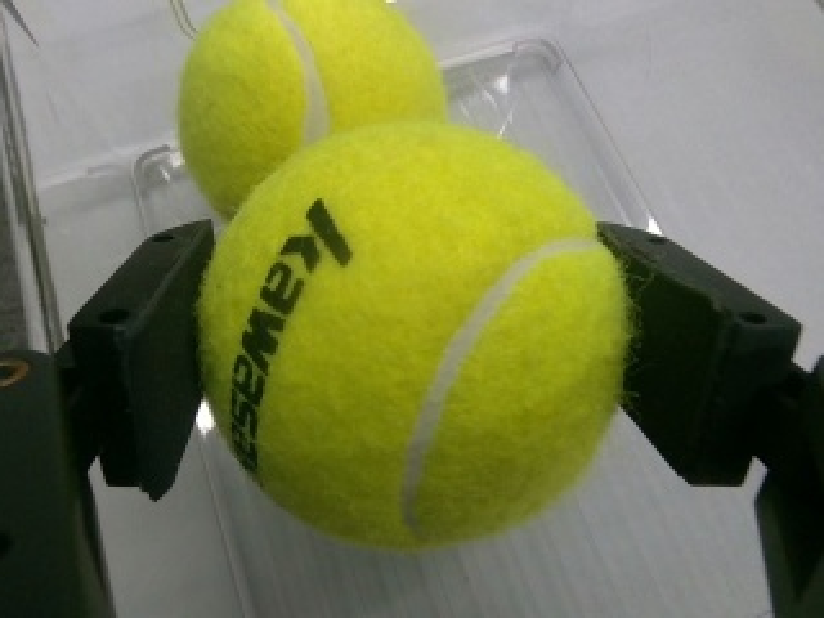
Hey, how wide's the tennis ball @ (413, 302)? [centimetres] 6.6 cm
